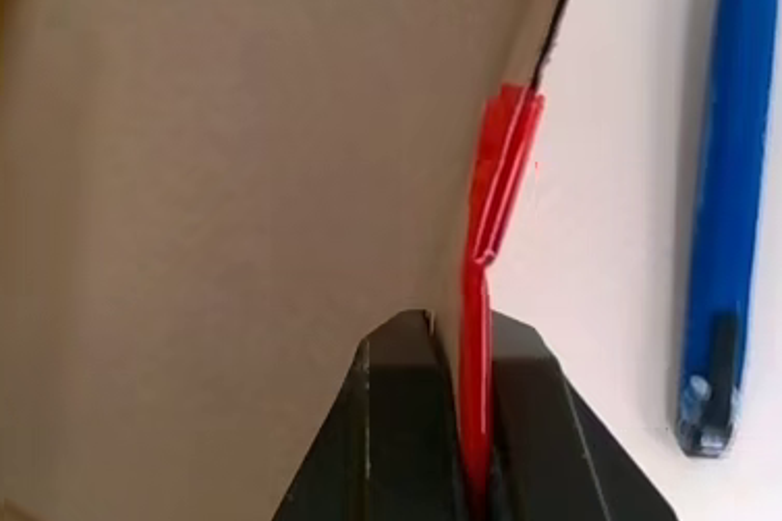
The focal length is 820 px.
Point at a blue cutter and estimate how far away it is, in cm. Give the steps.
Location: (729, 158)
Endpoints: (704, 133), (766, 140)
Size in the image = √((766 − 704)² + (140 − 133)²) = 62 px
True size ≈ 1.5 cm
Depth = focal length × true size ÷ size in the image = 820 × 1.5 ÷ 62 = 19.8 cm
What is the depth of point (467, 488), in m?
0.065
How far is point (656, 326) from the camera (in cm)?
21.4
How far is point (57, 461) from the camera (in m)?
0.152
